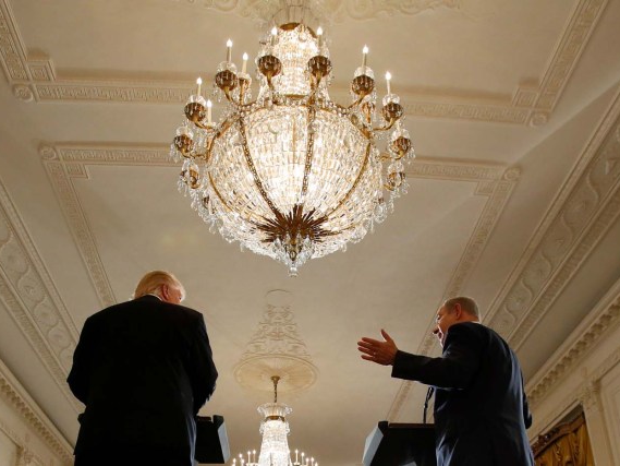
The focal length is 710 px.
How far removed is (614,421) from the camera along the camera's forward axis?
7266mm

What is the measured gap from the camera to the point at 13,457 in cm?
930

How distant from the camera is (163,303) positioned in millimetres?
2649

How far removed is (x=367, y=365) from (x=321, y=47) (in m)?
6.05

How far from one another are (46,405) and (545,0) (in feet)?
28.1

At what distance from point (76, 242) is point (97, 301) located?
127 centimetres

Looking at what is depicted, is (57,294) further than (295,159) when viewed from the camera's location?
Yes

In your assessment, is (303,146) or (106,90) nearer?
(303,146)

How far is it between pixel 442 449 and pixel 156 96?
3.60m

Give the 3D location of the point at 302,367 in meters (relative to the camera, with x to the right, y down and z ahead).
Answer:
(-0.10, 1.80, 9.47)

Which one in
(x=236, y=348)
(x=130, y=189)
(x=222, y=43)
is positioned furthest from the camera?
(x=236, y=348)

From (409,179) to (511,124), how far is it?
1.01m

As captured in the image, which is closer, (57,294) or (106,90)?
(106,90)

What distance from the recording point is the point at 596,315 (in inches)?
290

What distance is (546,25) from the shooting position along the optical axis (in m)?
4.63

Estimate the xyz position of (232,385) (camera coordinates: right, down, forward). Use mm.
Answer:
(-1104, 2176, 10052)

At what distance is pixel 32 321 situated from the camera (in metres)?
7.83

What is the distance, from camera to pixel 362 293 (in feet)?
25.5

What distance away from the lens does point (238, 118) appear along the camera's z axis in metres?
4.06

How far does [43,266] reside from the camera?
279 inches

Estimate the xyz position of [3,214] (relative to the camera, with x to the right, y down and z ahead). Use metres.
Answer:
(-2.74, -0.17, 6.29)

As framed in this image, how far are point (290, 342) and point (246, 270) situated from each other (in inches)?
73.0

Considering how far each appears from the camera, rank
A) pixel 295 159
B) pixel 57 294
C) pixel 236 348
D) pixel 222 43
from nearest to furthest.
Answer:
pixel 295 159 → pixel 222 43 → pixel 57 294 → pixel 236 348
